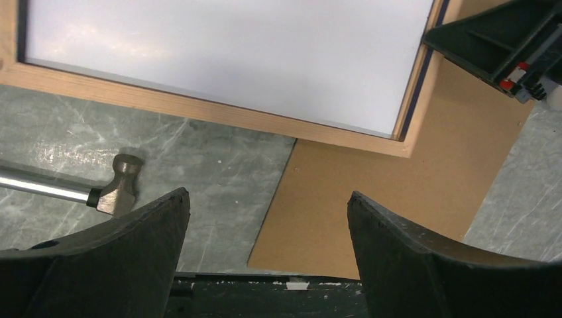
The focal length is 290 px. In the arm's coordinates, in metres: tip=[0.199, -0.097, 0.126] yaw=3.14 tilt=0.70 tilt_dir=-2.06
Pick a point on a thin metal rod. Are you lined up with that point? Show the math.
Thin metal rod: at (16, 180)
Going straight down, the gripper lands at: (225, 145)
Offset right in the image ≈ -0.152 m
Offset up in the image ≈ -0.013 m
Image right, in the arm's axes = (cos(yaw), sin(yaw)) = (cos(3.14), sin(3.14)) = (-1.000, 0.002)
Image up, in the arm's axes = (-sin(yaw), cos(yaw)) = (-0.002, -1.000)
Move = offset right × image right + offset up × image up = -0.152 × (-1.000, 0.002) + (-0.013) × (-0.002, -1.000) = (0.152, 0.013) m
Goal = tip + move = (0.199, -0.097) + (0.152, 0.013) = (0.351, -0.084) m
Distance to move = √(0.152² + 0.013²) = 0.153 m
Lined up (within 0.02 m)? 0.153 ≥ 0.02, so no
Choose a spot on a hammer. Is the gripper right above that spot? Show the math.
Hammer: at (112, 199)
Going straight down, the gripper lands at: (225, 145)
Offset right in the image ≈ -0.093 m
Offset up in the image ≈ -0.033 m
Image right, in the arm's axes = (cos(yaw), sin(yaw)) = (cos(3.14), sin(3.14)) = (-1.000, 0.002)
Image up, in the arm's axes = (-sin(yaw), cos(yaw)) = (-0.002, -1.000)
Move = offset right × image right + offset up × image up = -0.093 × (-1.000, 0.002) + (-0.033) × (-0.002, -1.000) = (0.093, 0.033) m
Goal = tip + move = (0.199, -0.097) + (0.093, 0.033) = (0.292, -0.064) m
Distance to move = √(0.093² + 0.033²) = 0.099 m
Lined up (within 0.02 m)? 0.099 ≥ 0.02, so no
